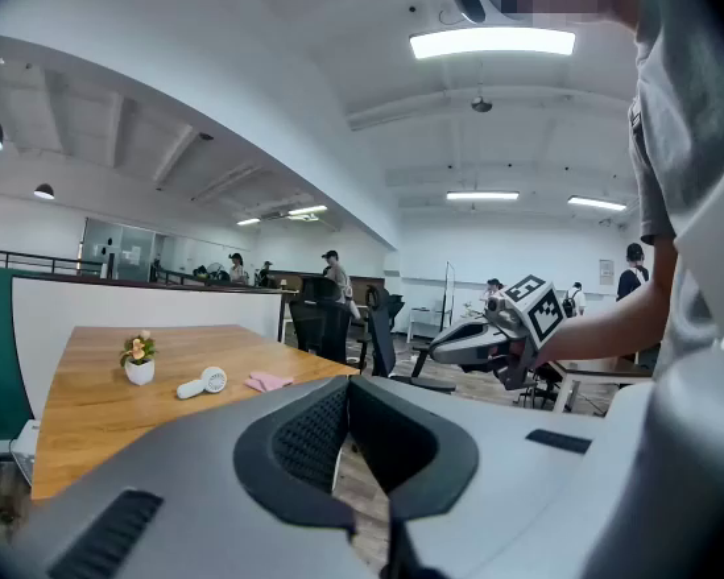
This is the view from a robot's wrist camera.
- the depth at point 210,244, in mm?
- 5105mm
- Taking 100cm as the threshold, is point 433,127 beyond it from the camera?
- yes
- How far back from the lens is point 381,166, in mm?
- 3435mm
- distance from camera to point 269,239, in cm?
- 557.0cm
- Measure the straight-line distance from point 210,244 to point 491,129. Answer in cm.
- 735.5cm
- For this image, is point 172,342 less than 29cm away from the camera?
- no
